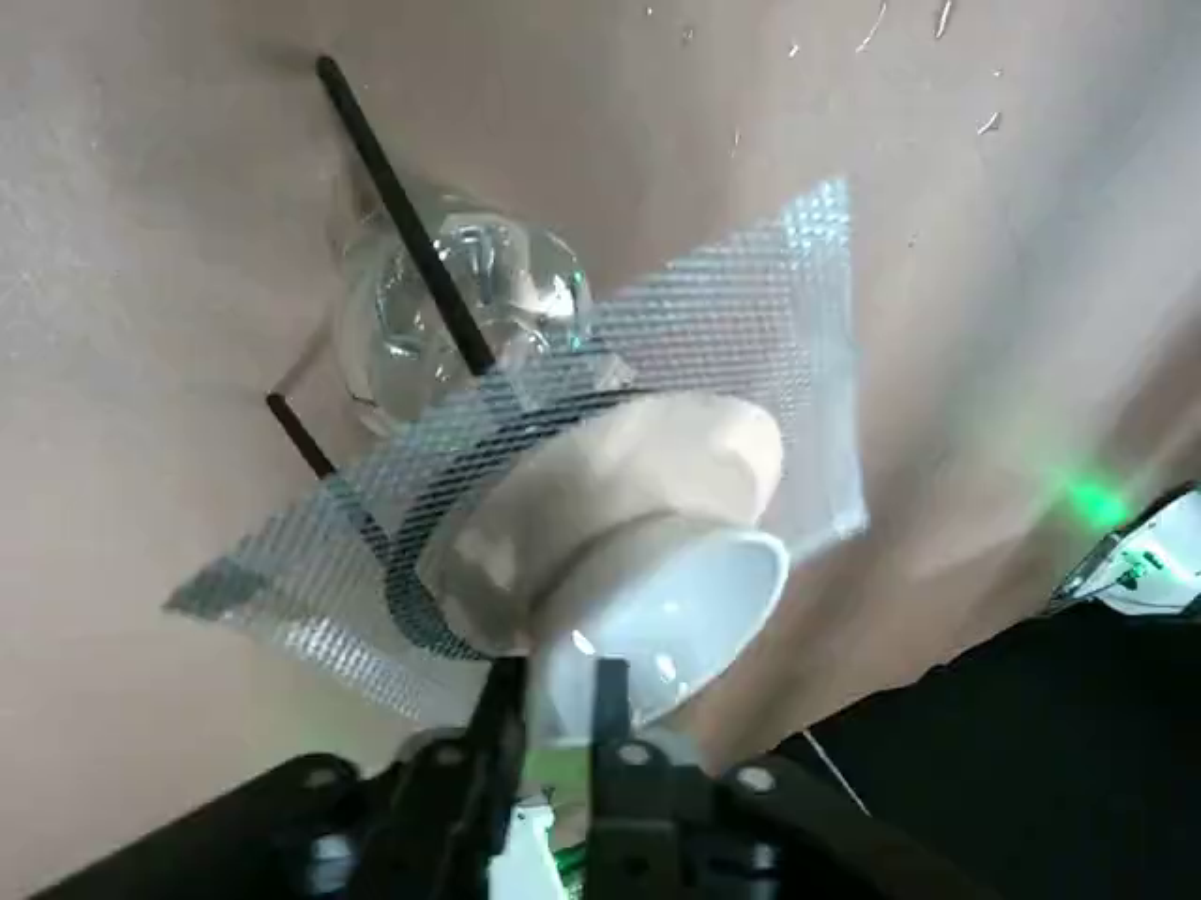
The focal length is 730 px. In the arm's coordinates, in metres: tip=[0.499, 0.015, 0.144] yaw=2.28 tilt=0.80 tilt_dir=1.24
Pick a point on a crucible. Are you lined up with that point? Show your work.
Crucible: pixel (685, 591)
Going straight down, the gripper lands at: (565, 696)
Error right in the image ≈ 0.027 m
Error up in the image ≈ 0.024 m
Image right, in the arm's axes = (cos(yaw), sin(yaw)) = (cos(2.28), sin(2.28)) = (-0.651, 0.759)
Image up, in the arm's axes = (-sin(yaw), cos(yaw)) = (-0.759, -0.651)
Move = error right × image right + error up × image up = 0.027 × (-0.651, 0.759) + 0.024 × (-0.759, -0.651) = (-0.036, 0.005) m
New position = tip + move = (0.499, 0.015) + (-0.036, 0.005) = (0.463, 0.020) m
Length of the move = √((-0.036)² + 0.005²) = 0.036 m
Lined up (within 0.02 m)? 0.036 ≥ 0.02, so no
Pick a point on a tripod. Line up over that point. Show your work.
Tripod: pixel (404, 209)
Going straight down, the gripper lands at: (565, 696)
Error right in the image ≈ 0.005 m, after correcting for the viewing angle (in raw pixels, the point is left of the landing spot)
Error up in the image ≈ 0.072 m
Image right, in the arm's axes = (cos(yaw), sin(yaw)) = (cos(2.28), sin(2.28)) = (-0.651, 0.759)
Image up, in the arm's axes = (-sin(yaw), cos(yaw)) = (-0.759, -0.651)
Move = error right × image right + error up × image up = 0.005 × (-0.651, 0.759) + 0.072 × (-0.759, -0.651) = (-0.058, -0.043) m
New position = tip + move = (0.499, 0.015) + (-0.058, -0.043) = (0.441, -0.028) m
Length of the move = √((-0.058)² + (-0.043)²) = 0.072 m
Lined up before moving (within 0.02 m)? 0.072 ≥ 0.02, so no
